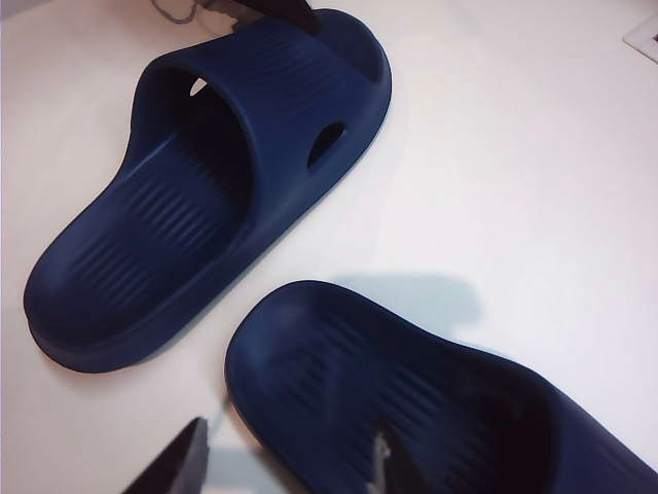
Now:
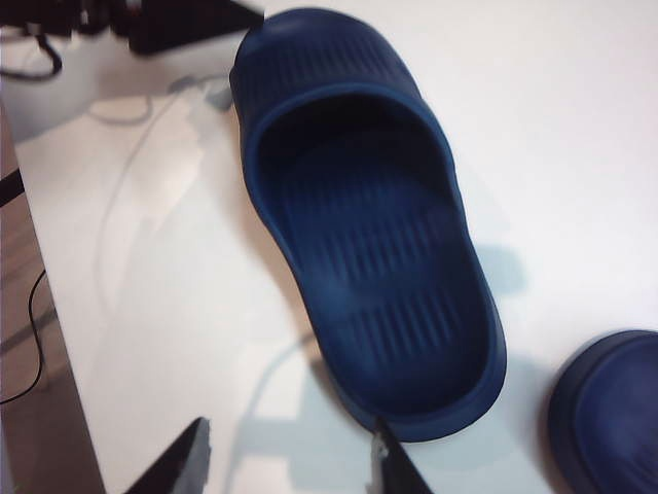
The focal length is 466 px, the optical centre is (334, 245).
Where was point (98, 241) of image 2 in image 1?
out of view
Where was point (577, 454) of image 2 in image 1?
[237, 381]
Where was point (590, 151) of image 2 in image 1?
hidden
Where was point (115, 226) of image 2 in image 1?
out of view
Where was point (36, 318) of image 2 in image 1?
out of view
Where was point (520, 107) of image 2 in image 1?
hidden
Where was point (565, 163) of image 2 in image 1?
hidden
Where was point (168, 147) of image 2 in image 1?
out of view
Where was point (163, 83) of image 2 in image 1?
out of view
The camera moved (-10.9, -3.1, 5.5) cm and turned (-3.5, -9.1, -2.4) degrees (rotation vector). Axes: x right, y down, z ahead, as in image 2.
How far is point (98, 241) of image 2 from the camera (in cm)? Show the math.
Match in image 1: out of view, so can't triangulate
Depth ≈ 30.7 cm
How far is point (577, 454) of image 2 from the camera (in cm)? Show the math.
Match in image 1: (237, 381)
Lens distortion: small
With the camera's turn undone = (237, 381) rotated by (3.5, 9.1, 2.4) degrees = (308, 346)
Shift in x = 308 - 577 = -269 px
Pixels from centre = 308 - 334 = -26 px
Depth = (focal length * move right - pixels from centre * move ahead) / shift = (466 * (-10.9) - (-26) * 5.5) / (-269) = (-5079.4 - (-143)) / (-269) = -4936.4 / (-269) = 18.4 cm
